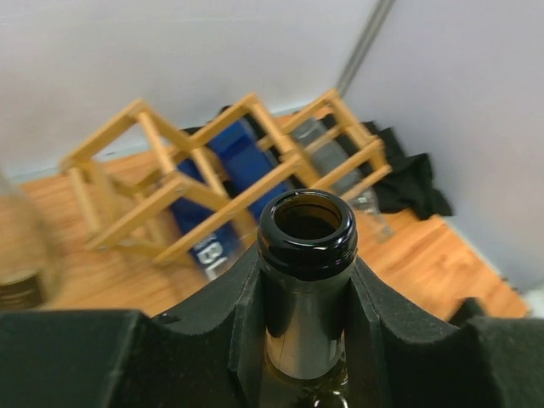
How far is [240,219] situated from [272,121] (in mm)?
146

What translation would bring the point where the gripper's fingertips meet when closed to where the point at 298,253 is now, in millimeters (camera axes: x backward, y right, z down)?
(53, -7, -7)

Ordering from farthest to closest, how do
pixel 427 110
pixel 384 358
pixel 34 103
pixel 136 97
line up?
pixel 427 110 > pixel 136 97 > pixel 34 103 > pixel 384 358

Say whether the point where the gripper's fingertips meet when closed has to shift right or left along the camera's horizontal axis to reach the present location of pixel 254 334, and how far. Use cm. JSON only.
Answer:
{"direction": "left", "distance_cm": 1.9}

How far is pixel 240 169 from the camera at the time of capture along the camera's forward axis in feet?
1.775

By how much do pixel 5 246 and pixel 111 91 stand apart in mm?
318

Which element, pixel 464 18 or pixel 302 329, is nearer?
pixel 302 329

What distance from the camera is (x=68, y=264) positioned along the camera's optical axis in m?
0.541

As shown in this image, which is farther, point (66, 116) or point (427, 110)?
point (427, 110)

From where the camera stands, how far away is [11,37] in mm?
471

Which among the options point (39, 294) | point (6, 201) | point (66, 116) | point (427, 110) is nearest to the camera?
point (6, 201)

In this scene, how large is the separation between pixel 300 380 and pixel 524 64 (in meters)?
0.814

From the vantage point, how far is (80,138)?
639 mm

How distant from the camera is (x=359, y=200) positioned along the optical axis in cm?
60.7

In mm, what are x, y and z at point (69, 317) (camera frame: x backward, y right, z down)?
(-36, -19, 11)

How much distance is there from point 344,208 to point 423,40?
0.874 meters

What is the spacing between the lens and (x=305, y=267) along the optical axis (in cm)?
9.7

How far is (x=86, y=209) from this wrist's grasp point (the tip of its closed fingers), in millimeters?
346

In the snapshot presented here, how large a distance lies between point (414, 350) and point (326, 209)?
0.065m

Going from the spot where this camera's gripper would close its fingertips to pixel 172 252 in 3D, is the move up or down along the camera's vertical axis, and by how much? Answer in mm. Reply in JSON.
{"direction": "down", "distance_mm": 42}

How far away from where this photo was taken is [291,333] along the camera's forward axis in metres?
0.117

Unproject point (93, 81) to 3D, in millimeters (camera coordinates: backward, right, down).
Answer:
(-576, -264, -184)

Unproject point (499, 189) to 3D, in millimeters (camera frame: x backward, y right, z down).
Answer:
(-802, 529, -33)

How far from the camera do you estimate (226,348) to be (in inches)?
2.43

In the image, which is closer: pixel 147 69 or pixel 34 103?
pixel 34 103

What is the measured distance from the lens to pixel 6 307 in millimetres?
441

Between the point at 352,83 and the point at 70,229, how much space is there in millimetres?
774
